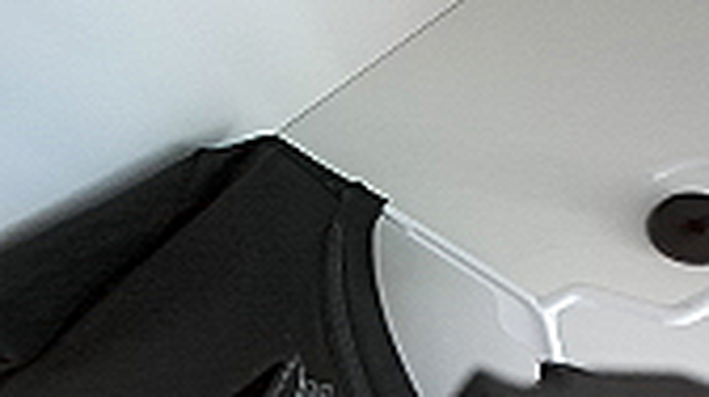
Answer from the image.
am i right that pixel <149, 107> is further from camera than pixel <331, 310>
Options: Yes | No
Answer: Yes
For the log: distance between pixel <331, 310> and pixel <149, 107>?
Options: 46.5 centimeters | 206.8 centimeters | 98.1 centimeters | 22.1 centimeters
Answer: 22.1 centimeters
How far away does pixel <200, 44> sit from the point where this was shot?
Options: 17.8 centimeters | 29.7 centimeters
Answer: 29.7 centimeters
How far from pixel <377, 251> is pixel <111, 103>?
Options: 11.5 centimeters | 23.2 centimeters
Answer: 23.2 centimeters
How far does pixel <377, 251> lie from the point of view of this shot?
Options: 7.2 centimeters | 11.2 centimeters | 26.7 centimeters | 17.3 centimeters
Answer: 26.7 centimeters
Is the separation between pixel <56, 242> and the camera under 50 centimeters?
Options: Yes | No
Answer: Yes
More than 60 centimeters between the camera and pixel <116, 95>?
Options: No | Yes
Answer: No
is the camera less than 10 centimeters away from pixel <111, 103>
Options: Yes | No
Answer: No
